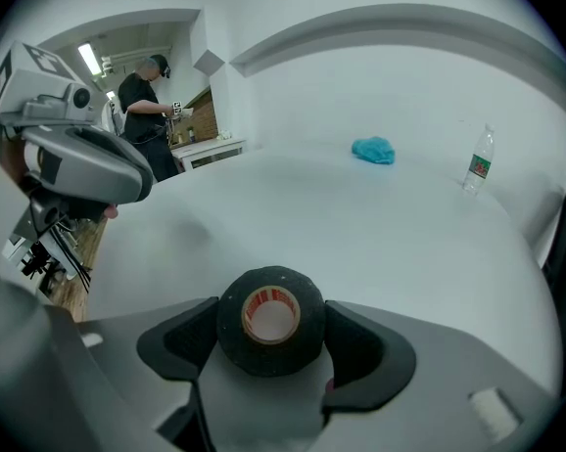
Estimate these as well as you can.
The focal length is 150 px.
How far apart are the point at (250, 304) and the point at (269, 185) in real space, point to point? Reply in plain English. They're about 23.5 centimetres apart.
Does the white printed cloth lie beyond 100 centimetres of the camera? I can't find the white printed cloth in this picture.
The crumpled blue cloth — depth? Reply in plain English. It's roughly 41.1 centimetres from the lens.
